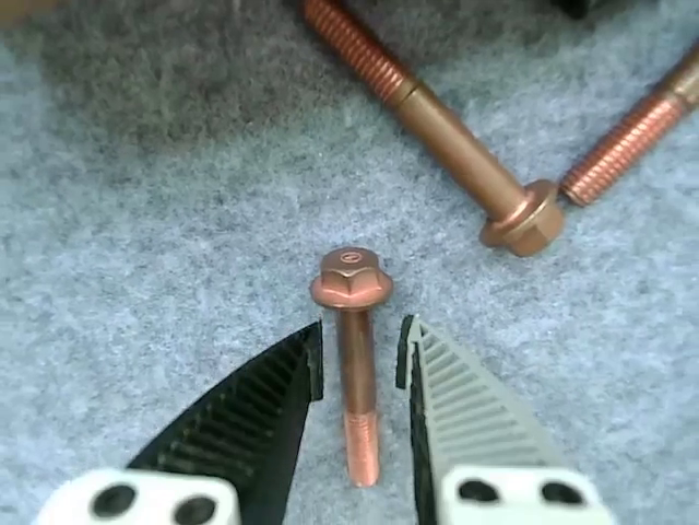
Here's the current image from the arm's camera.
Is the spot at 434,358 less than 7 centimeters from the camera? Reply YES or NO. NO.
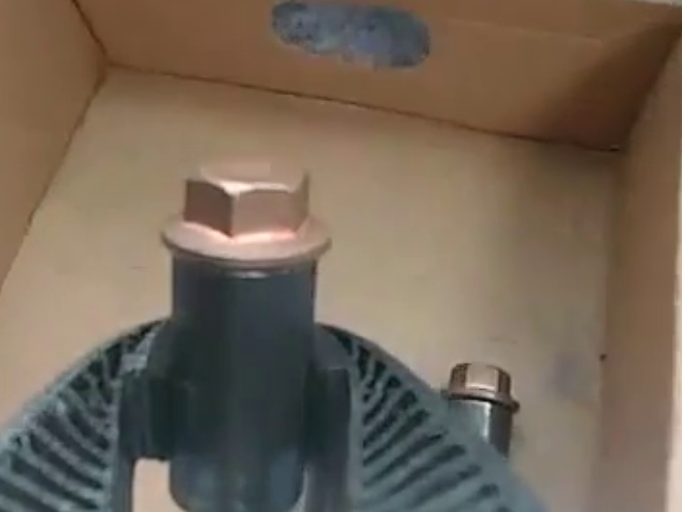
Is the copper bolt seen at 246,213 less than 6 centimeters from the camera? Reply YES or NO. NO.
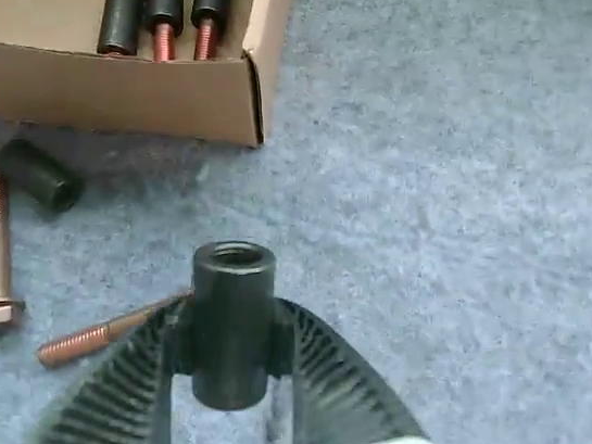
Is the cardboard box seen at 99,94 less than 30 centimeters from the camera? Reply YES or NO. YES.
